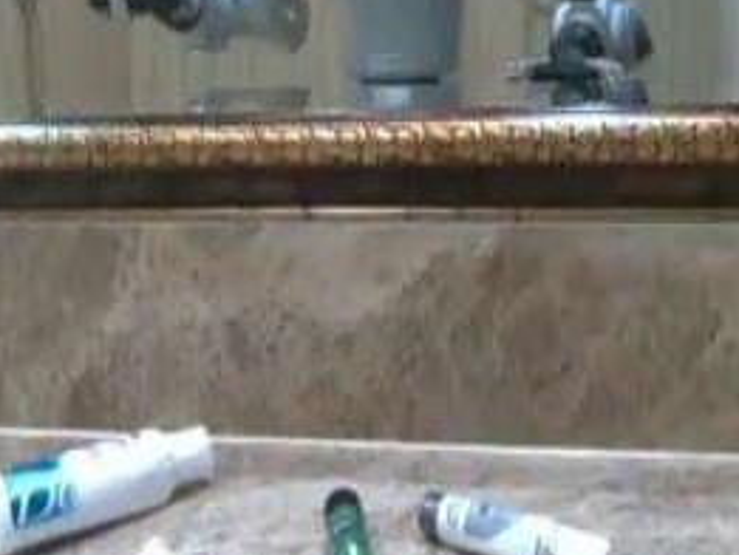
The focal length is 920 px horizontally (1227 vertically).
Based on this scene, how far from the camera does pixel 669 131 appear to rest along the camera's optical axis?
56.8 cm

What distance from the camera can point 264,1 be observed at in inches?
59.40

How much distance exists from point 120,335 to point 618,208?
365 mm

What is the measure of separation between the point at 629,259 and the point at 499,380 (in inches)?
4.22

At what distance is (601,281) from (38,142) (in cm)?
39.7

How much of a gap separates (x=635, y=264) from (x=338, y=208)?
0.20 meters

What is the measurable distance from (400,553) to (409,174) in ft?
0.63

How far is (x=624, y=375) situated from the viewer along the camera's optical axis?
0.61 m

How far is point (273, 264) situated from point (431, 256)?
11.3cm

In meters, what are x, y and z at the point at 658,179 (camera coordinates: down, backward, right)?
(-0.047, -0.583, 0.187)

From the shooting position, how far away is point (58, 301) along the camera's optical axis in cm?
69.9

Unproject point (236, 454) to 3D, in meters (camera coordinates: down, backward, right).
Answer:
(0.095, -0.663, -0.093)

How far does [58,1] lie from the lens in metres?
2.60

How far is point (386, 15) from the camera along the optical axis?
4.681 ft

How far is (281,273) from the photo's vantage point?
2.150 feet

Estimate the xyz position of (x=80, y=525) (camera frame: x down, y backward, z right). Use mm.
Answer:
(115, -580, -177)

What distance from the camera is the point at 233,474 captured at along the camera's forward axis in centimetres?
64.0

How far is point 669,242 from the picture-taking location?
590 millimetres
